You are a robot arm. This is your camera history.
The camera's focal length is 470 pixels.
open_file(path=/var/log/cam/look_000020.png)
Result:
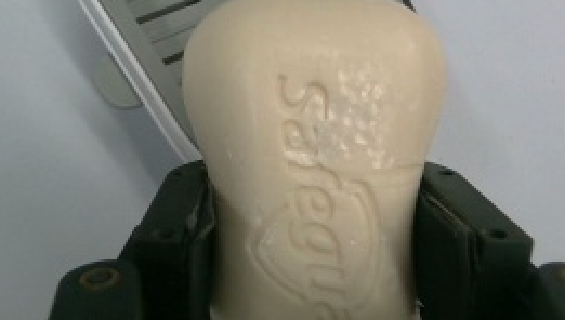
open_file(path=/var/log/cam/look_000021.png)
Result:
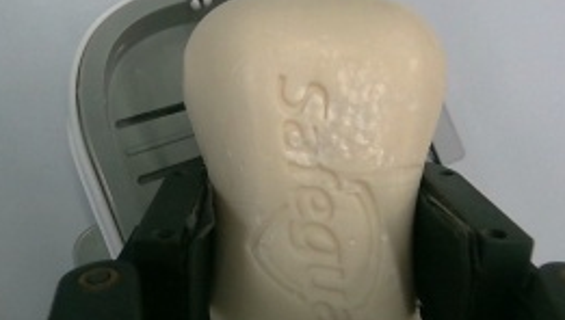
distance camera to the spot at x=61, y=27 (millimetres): 168
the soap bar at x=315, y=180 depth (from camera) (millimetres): 80
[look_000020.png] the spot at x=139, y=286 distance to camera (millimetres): 66
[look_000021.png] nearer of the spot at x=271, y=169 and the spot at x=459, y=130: spot at x=271, y=169
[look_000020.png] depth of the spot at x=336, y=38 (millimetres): 81
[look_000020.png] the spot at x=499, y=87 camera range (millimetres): 224
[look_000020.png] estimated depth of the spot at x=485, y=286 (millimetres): 72
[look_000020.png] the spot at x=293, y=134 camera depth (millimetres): 80
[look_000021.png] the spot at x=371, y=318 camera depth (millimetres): 82
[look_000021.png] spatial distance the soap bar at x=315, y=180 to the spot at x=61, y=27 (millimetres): 132
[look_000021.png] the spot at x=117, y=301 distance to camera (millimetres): 62
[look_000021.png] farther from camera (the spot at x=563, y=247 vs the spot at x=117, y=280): spot at x=563, y=247
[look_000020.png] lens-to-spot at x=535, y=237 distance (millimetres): 214
